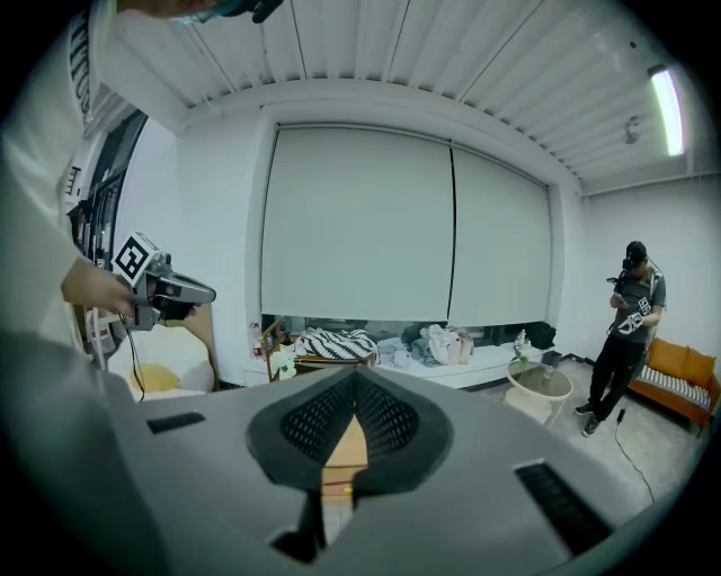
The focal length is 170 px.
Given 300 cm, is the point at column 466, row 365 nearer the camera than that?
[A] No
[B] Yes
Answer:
[B]
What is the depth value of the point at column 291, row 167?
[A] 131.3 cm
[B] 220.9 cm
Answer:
[A]
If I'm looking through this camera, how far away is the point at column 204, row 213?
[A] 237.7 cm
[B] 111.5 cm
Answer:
[B]
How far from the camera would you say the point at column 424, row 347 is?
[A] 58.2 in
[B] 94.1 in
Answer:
[A]
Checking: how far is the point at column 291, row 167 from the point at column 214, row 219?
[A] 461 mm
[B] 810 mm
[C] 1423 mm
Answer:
[B]
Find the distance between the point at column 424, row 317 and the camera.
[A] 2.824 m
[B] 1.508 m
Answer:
[B]
